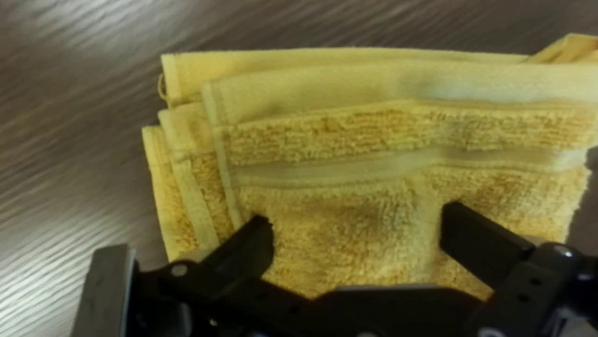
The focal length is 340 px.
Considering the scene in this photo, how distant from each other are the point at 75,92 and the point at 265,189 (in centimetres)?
8.5

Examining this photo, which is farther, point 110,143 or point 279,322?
point 110,143

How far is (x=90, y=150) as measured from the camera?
0.145 m

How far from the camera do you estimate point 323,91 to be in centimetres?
13.2

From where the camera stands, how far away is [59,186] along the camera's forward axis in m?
0.149

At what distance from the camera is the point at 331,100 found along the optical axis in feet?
0.436

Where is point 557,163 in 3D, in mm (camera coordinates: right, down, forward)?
(103, -2, 137)

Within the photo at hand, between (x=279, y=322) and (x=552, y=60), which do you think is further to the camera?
(x=552, y=60)

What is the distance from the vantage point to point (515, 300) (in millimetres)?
80

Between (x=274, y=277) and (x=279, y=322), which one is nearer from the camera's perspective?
(x=279, y=322)

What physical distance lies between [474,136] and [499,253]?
4.5 centimetres

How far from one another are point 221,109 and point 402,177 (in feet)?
0.251

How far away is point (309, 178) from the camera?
0.138 meters

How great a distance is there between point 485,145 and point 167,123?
0.413 ft

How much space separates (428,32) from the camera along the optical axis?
0.145 meters

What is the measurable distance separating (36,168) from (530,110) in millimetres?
201

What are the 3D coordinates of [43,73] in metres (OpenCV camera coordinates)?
(-0.099, -0.037, 0.134)

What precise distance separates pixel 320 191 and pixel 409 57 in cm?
6.3

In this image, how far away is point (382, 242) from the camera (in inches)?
5.63

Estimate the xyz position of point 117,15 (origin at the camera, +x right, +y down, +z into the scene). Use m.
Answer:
(-0.068, -0.058, 0.131)

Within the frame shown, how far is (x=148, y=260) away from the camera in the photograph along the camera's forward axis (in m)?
0.165
